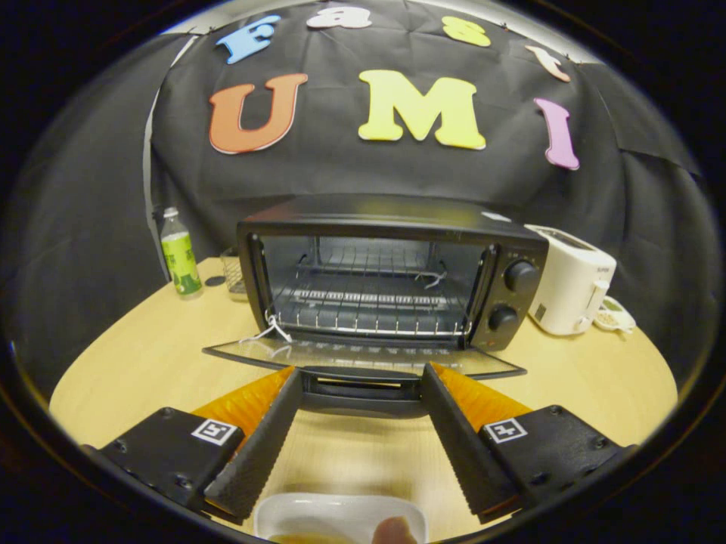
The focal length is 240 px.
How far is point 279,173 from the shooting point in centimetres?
53.3

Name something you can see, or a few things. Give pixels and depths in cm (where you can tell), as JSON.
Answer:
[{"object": "black toaster oven", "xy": [386, 223], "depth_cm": 20.4}, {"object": "green-labelled bottle", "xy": [181, 263], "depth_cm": 35.3}, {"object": "wire rack", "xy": [371, 302]}, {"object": "small clear container", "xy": [233, 272]}, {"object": "table", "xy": [152, 363]}, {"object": "white pop-up toaster", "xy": [572, 279]}]

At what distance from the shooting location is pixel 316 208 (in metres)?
0.261

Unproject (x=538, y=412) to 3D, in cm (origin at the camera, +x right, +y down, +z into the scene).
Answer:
(7.3, 6.6, 6.2)

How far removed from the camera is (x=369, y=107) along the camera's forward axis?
0.485m

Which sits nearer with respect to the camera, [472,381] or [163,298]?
[472,381]

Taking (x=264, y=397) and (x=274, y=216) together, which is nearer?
(x=264, y=397)

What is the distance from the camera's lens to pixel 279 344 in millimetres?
290

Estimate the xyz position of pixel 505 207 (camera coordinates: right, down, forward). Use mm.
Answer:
(386, -203, 556)

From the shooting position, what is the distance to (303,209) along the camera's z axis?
258mm

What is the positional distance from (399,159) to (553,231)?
397 mm

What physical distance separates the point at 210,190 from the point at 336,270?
46.6 centimetres

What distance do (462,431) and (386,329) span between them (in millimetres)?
212

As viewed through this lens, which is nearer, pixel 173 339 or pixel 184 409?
pixel 184 409

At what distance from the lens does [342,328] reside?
286 millimetres

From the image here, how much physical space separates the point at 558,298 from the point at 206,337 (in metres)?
0.538

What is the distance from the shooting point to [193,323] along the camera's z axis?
320 millimetres

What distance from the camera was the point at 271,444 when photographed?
0.073 metres
